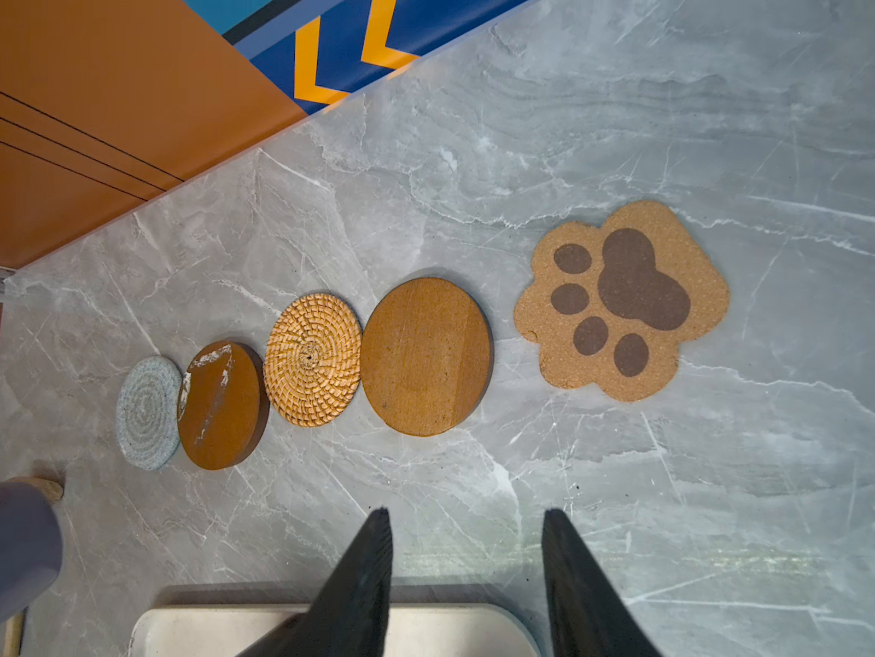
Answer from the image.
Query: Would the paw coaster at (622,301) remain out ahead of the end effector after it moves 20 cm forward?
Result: No.
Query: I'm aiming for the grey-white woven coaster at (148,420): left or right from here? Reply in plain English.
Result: Horizontally, the grey-white woven coaster at (148,420) is offset from the gripper to the left.
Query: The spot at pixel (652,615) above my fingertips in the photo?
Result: No.
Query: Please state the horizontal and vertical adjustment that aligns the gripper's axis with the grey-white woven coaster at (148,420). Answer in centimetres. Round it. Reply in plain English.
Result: The in-plane displacement from the gripper axis to the grey-white woven coaster at (148,420) amounts to 34 cm to the left and 17 cm down.
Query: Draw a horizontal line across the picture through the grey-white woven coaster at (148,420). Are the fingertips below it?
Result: Yes.
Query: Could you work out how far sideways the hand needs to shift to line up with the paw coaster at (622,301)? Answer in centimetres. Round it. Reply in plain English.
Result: The sideways correction needed to align the end effector with the paw coaster at (622,301) is 9 cm to the right.
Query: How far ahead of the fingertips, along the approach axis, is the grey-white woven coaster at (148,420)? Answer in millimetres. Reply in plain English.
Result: The along-axis distance from the fingertips to the grey-white woven coaster at (148,420) works out to 231 mm.
